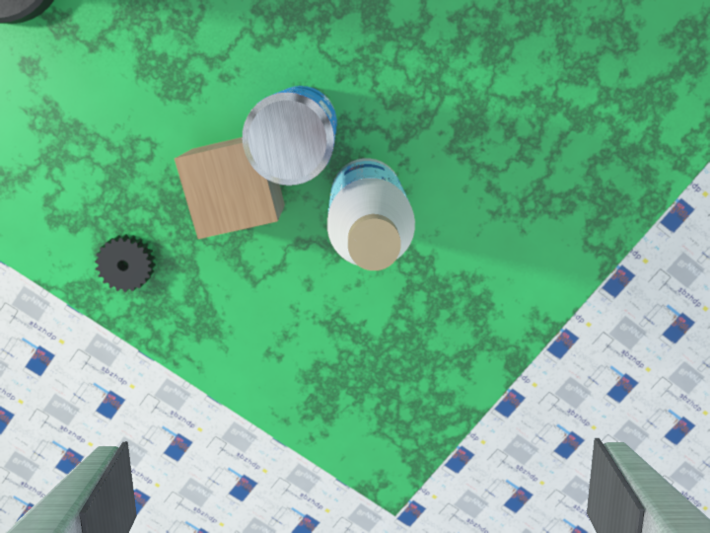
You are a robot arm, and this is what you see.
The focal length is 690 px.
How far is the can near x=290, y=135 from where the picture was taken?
398 mm.
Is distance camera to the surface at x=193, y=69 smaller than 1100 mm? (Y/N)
Y.
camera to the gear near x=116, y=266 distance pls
542 mm.
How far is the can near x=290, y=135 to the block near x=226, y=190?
102 mm.
